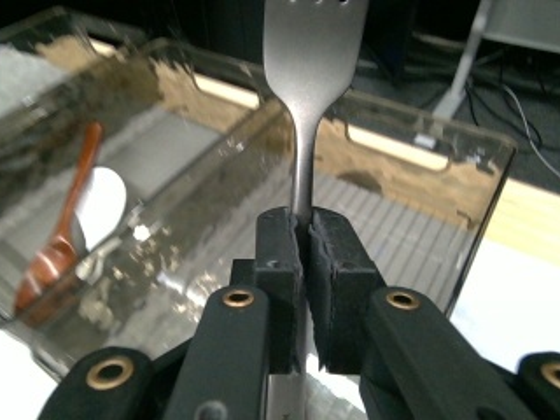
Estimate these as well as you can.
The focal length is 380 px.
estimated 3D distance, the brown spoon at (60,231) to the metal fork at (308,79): 25.7 cm.
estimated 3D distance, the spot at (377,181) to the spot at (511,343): 15.0 cm.
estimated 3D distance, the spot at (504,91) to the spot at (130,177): 160.8 cm.
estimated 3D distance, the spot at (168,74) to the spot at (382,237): 26.7 cm.
